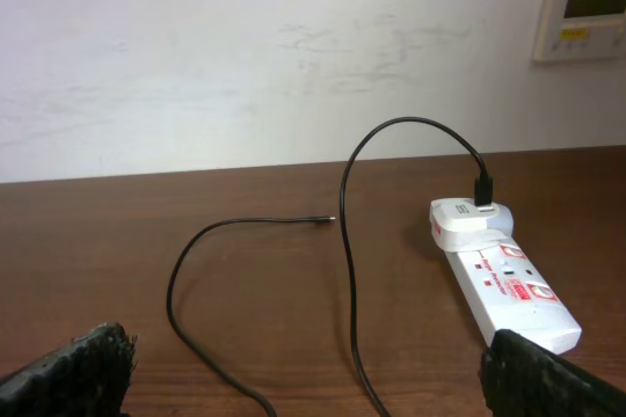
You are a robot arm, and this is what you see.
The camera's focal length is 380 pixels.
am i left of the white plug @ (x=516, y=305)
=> Yes
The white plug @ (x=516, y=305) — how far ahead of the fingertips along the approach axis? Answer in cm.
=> 16.2
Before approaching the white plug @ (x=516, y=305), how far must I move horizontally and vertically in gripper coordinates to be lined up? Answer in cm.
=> right by 15.8 / down by 11.8
